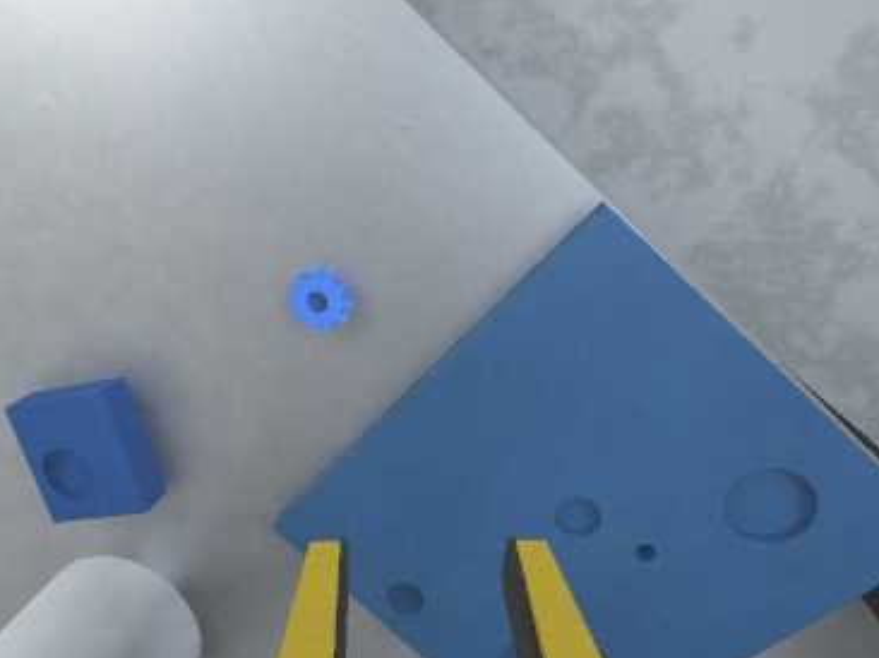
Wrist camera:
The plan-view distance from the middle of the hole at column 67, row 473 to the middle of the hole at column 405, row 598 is 6 inches.
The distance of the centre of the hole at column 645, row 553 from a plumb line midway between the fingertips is 4 inches.
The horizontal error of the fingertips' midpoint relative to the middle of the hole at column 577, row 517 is 3 inches.
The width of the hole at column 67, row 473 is 1 inch.
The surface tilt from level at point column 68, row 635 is 90°.
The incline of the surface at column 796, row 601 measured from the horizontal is 0°.
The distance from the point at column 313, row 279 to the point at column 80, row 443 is 5 inches.
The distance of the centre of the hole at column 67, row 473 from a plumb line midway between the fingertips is 8 inches.
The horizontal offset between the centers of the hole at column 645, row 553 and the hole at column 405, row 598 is 4 inches.
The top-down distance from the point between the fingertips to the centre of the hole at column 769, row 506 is 5 inches.
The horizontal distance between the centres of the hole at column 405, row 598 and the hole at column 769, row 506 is 6 inches.
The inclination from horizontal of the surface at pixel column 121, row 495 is 0°.
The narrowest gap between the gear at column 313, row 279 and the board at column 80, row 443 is 4 inches.
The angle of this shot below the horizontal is 71°.
